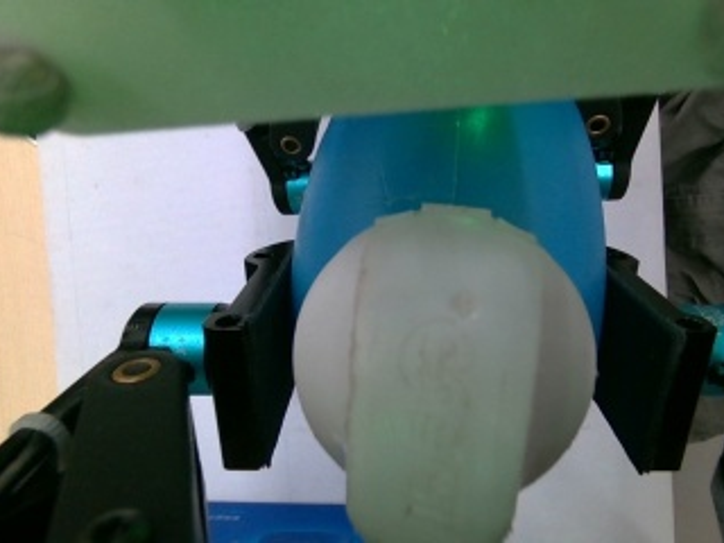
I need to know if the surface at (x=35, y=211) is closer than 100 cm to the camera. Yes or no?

yes

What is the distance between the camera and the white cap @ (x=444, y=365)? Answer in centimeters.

5.5 cm

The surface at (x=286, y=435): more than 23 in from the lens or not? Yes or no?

no

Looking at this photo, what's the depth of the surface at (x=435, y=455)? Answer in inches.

2.5 in

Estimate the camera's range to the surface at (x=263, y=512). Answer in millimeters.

398 mm

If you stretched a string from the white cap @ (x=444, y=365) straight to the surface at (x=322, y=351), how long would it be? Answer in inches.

0.8 in

